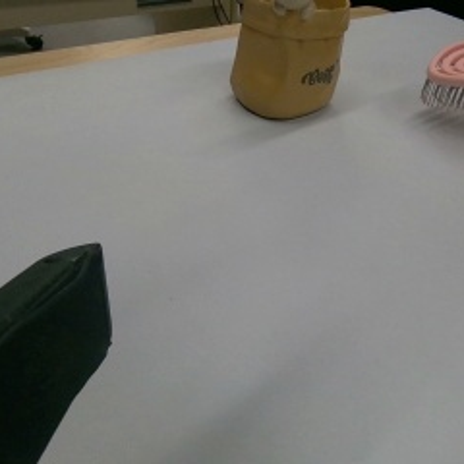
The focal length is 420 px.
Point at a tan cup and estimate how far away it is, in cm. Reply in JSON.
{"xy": [285, 72], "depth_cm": 29.3}
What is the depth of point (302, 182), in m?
0.262
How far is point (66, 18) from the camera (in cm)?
128.3
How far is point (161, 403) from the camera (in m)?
0.150
